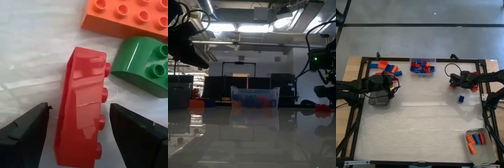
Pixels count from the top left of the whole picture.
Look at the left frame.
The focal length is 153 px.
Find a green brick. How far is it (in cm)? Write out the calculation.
Location: (150, 65)
Edge pixels: (141, 88), (164, 43)
Apparent size = √((164 - 141)² + (88 - 43)²) = 51 px
Physical size ≈ 3.5 cm
Distance from the camera = focal length × physical size / apparent size = 153 × 3.5 / 51 = 10.5 cm
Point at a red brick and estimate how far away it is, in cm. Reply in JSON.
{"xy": [81, 104], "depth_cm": 8.1}
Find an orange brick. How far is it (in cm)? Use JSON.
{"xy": [128, 18], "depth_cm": 10.6}
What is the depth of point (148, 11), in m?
0.11
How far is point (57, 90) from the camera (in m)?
0.11
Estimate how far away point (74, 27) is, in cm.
12.0
